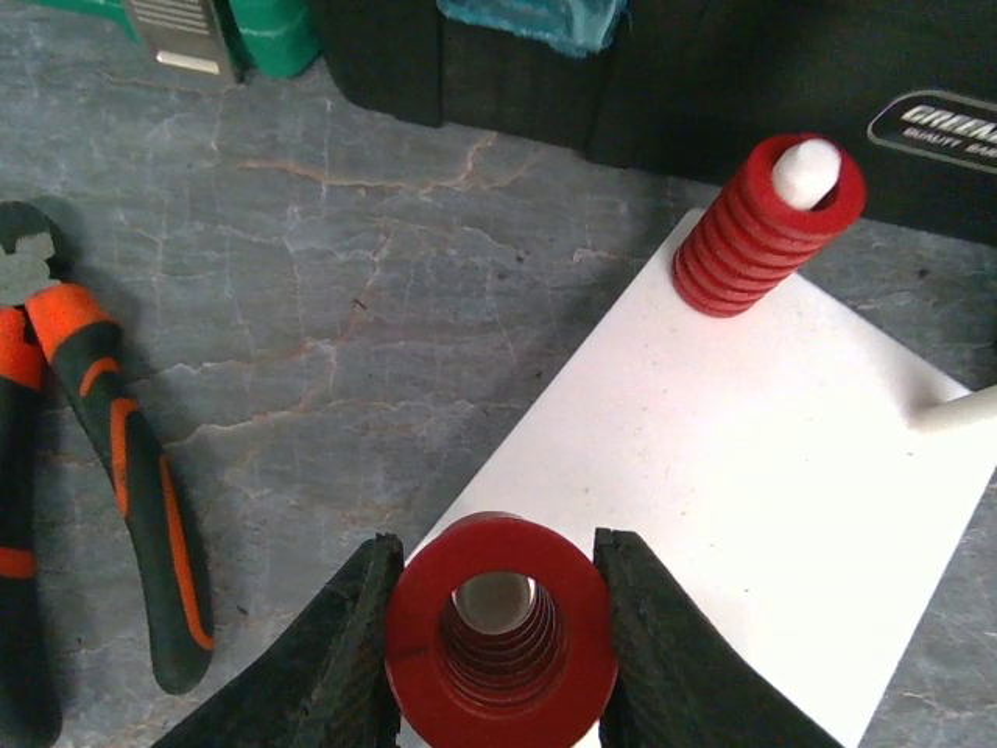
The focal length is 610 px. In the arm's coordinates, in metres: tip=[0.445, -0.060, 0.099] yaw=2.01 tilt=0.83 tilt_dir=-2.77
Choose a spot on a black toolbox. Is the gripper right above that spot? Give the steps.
Black toolbox: pixel (697, 78)
Spot straight below the gripper: (512, 594)
Error right in the picture ~ 0.057 m
Error up in the picture ~ 0.145 m
Picture right, in the arm's axes = (cos(yaw), sin(yaw)) = (cos(2.01), sin(2.01)) = (-0.425, 0.905)
Picture up, in the arm's axes = (-sin(yaw), cos(yaw)) = (-0.905, -0.425)
Move = error right * picture right + error up * picture up = 0.057 * (-0.425, 0.905) + 0.145 * (-0.905, -0.425) = (-0.155, -0.010) m
Goal = tip + move = (0.445, -0.060) + (-0.155, -0.010) = (0.290, -0.070) m
Length of the move = sqrt((-0.155)**2 + (-0.010)**2) = 0.155 m
Lined up (within 0.02 m)? 0.155 >= 0.02, so no
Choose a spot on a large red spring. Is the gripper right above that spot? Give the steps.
Large red spring: pixel (753, 240)
Spot straight below the gripper: (512, 594)
Error right in the picture ~ 0.064 m
Error up in the picture ~ 0.086 m
Picture right, in the arm's axes = (cos(yaw), sin(yaw)) = (cos(2.01), sin(2.01)) = (-0.425, 0.905)
Picture up, in the arm's axes = (-sin(yaw), cos(yaw)) = (-0.905, -0.425)
Move = error right * picture right + error up * picture up = 0.064 * (-0.425, 0.905) + 0.086 * (-0.905, -0.425) = (-0.105, 0.021) m
Goal = tip + move = (0.445, -0.060) + (-0.105, 0.021) = (0.340, -0.039) m
Length of the move = sqrt((-0.105)**2 + 0.021**2) = 0.107 m
Lined up (within 0.02 m)? 0.107 >= 0.02, so no
